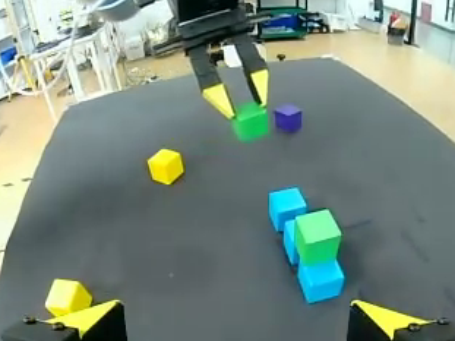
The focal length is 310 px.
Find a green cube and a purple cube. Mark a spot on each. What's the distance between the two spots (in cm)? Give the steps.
Green cube: at (318, 236), depth: about 22.8 cm
Purple cube: at (288, 116), depth: about 43.7 cm
Offset across the image: about 14.8 cm
Depth offset = 43.7 - 22.8 = 20.9 cm
Total distance = sqrt(offset across the image^2 + depth offset^2) = sqrt(14.8^2 + 20.9^2) = 25.6 cm
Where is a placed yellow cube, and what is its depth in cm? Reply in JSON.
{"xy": [68, 296], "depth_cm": 22.6}
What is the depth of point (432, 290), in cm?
24.2
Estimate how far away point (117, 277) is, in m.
0.28
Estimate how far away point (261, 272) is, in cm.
27.7
